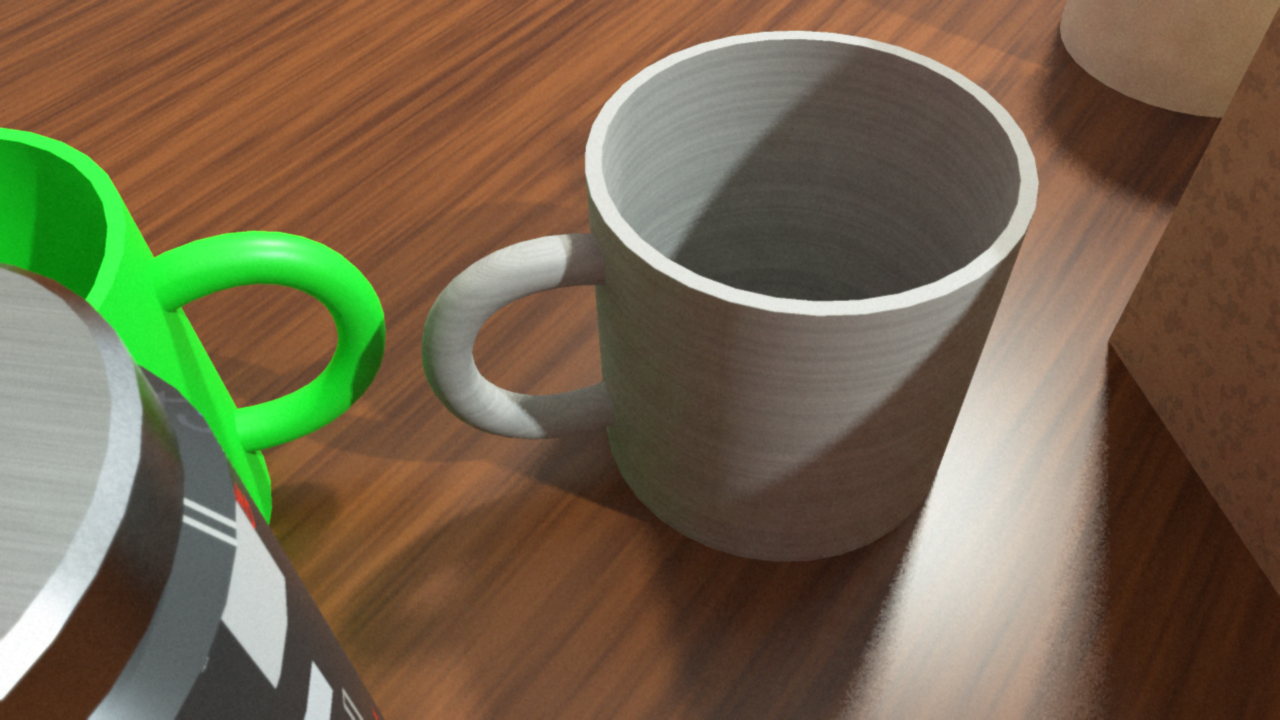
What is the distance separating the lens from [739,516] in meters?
0.205

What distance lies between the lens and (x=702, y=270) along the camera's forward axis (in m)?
0.253

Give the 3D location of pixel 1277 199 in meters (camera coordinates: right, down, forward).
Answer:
(0.124, -0.031, 0.191)

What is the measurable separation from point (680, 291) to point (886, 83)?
0.260ft

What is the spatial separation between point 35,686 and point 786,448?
0.129m

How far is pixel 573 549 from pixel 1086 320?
0.486 ft

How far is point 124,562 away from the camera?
0.089 m

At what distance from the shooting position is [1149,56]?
310 millimetres

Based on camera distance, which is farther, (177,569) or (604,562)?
(604,562)

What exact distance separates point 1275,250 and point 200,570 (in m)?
0.198

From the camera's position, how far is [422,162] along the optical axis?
309mm

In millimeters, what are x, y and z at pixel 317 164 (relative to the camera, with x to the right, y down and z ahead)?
(-101, -61, 309)

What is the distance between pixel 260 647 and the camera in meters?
0.111

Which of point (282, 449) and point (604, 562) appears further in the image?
point (282, 449)

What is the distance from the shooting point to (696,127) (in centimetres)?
21.7

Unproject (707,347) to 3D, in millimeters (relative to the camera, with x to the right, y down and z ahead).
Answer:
(12, -2, 169)

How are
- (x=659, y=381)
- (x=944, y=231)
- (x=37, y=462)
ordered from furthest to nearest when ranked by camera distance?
(x=944, y=231)
(x=659, y=381)
(x=37, y=462)

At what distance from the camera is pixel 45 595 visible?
82mm

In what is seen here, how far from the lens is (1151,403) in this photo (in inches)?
9.48

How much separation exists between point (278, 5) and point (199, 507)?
0.318m

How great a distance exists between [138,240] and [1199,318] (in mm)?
219

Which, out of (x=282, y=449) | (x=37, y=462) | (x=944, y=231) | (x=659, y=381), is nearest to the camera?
(x=37, y=462)

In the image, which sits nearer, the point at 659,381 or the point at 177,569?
the point at 177,569
